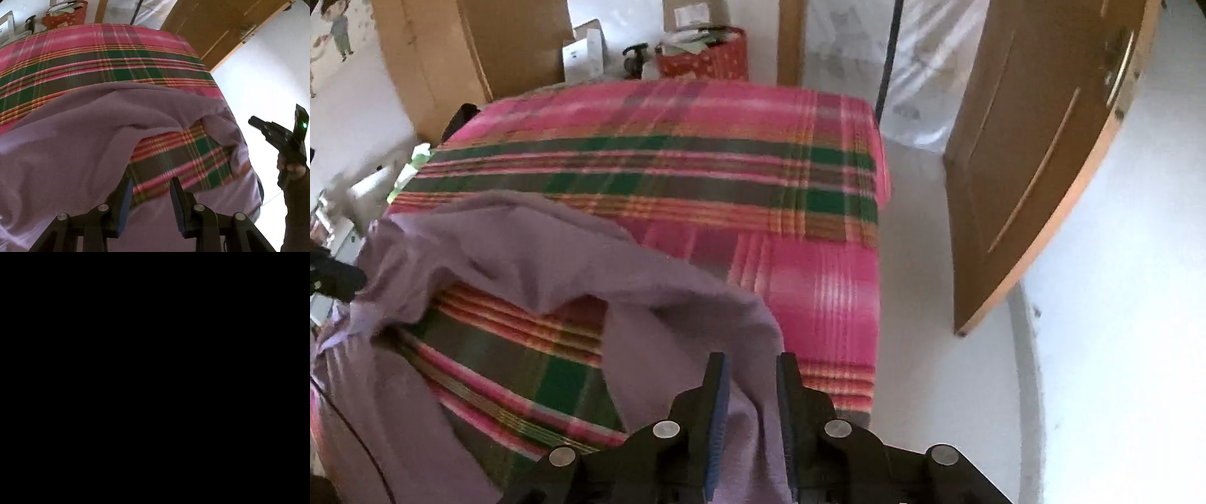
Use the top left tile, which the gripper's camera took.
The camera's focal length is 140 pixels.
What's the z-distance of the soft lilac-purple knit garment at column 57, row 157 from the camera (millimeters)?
Somewhere near 159 mm.

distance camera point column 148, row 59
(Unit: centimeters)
About 33.7 cm from the camera.

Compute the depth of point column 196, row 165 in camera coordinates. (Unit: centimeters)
It's roughly 25.7 cm from the lens.

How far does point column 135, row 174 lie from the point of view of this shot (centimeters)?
It's 20.4 cm away.

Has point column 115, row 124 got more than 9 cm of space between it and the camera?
yes

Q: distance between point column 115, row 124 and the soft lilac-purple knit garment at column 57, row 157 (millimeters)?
Straight line: 103 mm.

